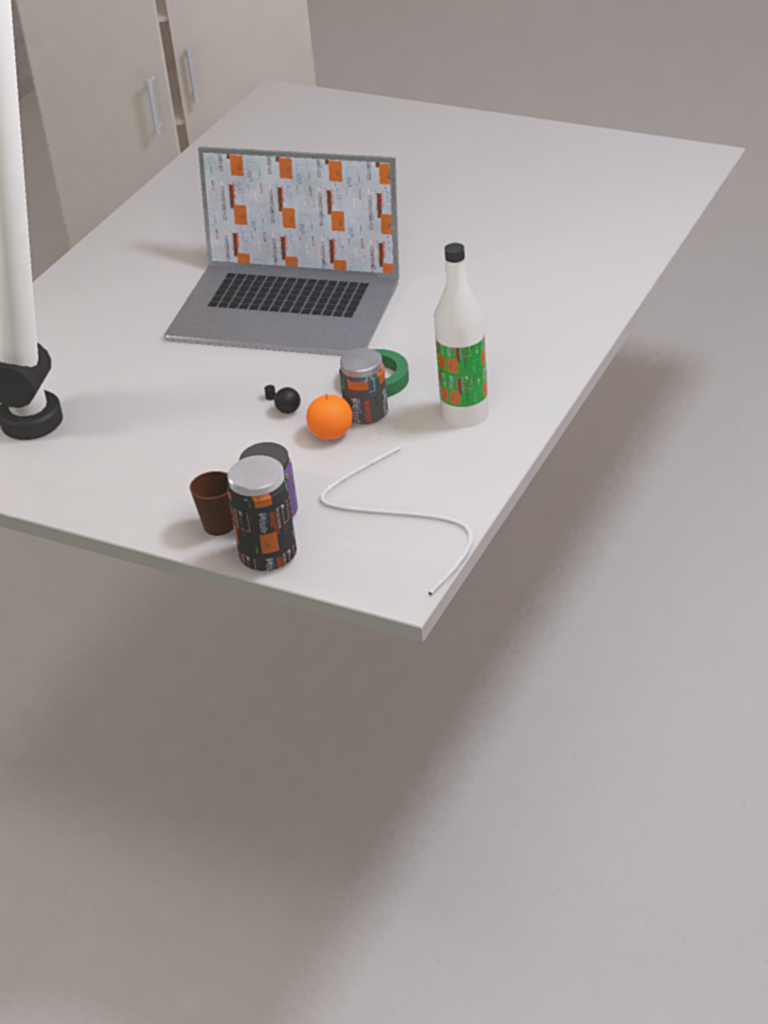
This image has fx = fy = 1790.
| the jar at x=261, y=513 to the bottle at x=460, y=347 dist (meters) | 0.4 |
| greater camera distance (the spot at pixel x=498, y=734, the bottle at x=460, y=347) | spot at pixel x=498, y=734 |
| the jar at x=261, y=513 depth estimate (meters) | 2.5 |
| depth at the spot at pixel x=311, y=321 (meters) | 3.1 |
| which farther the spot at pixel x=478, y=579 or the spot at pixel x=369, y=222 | spot at pixel x=478, y=579 |
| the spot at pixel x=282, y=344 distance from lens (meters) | 3.0 |
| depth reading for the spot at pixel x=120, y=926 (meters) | 3.0 |
